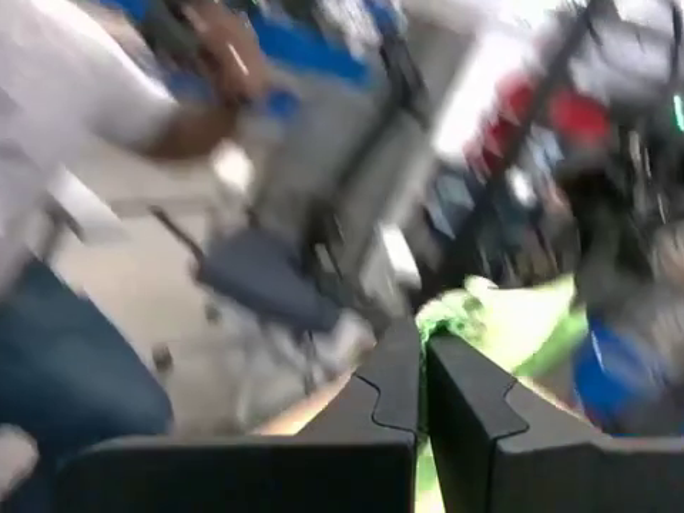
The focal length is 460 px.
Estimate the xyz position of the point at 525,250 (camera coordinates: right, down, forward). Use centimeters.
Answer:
(16.5, -0.6, 40.4)

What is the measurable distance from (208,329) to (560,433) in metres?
1.957

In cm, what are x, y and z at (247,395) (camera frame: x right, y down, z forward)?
(-33.4, 49.4, 165.9)

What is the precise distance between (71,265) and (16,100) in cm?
159.5

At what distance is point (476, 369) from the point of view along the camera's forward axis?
0.077m

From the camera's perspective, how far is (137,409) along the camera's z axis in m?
0.735

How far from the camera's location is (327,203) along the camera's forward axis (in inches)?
36.15

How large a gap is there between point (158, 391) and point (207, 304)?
1303 mm

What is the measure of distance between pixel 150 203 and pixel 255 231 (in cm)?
121.1

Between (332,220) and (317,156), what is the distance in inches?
33.39

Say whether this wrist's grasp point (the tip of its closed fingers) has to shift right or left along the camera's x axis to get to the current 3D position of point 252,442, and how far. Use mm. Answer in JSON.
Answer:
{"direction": "left", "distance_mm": 25}

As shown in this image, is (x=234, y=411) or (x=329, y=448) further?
(x=234, y=411)

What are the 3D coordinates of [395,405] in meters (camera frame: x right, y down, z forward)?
(0.008, 0.021, 0.065)

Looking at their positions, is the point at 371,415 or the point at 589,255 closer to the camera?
the point at 371,415

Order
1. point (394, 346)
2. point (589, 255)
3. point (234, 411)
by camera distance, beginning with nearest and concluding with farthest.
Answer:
point (394, 346) → point (589, 255) → point (234, 411)

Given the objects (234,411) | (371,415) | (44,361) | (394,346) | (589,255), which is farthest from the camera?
(234,411)

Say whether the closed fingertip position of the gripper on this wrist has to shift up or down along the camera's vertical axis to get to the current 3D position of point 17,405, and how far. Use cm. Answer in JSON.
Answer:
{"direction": "down", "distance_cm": 20.4}

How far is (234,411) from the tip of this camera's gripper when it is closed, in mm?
1637

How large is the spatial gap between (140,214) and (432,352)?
262.9 cm

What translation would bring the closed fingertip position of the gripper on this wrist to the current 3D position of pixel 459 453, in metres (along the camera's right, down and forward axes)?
(0.000, 0.012, -0.037)

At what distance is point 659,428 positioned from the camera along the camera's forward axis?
617mm

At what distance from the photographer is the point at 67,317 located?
2.581 feet

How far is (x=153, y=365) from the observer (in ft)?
5.489

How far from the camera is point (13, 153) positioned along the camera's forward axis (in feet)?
1.921

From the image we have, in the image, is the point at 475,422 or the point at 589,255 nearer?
the point at 475,422

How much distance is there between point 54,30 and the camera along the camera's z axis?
552 millimetres

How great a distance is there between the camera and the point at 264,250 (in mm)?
1575
